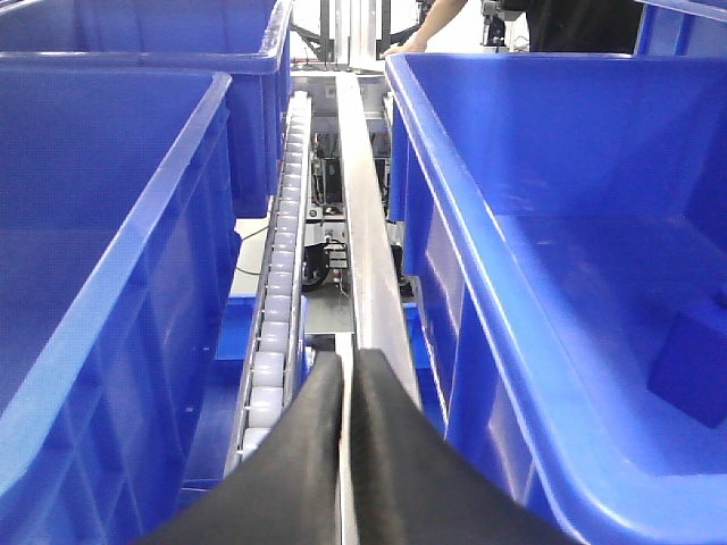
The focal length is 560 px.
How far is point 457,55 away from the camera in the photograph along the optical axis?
1.687 ft

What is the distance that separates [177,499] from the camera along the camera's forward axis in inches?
13.02

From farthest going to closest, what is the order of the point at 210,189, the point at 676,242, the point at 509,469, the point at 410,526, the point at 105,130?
1. the point at 676,242
2. the point at 105,130
3. the point at 210,189
4. the point at 509,469
5. the point at 410,526

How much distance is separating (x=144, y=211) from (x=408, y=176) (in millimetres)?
230

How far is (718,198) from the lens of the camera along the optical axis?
0.55m

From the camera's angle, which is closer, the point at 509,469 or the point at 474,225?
the point at 509,469

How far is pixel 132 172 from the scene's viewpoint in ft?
1.72

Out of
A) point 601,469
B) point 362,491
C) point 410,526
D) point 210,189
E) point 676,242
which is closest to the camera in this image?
point 410,526

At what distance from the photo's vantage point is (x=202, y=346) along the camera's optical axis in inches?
16.59

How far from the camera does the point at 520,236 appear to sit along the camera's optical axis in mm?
563

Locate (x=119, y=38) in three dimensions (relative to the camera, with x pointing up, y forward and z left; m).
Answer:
(0.317, 0.853, 0.347)

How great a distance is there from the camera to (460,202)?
26.8 centimetres

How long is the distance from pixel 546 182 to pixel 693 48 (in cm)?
26.4

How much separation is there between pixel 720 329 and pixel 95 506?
0.34 m

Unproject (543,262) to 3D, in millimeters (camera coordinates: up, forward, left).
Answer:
(-14, 522, -179)

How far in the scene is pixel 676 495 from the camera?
135 millimetres

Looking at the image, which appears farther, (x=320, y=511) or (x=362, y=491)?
(x=362, y=491)

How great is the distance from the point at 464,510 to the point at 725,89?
0.61m

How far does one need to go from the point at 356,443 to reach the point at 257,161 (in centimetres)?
48.6

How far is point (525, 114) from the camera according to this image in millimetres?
542

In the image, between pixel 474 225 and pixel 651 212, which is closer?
pixel 474 225

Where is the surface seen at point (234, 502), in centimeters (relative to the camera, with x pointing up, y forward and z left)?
(-2.9, 6.5, 1.3)

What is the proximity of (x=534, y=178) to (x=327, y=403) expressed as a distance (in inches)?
20.89
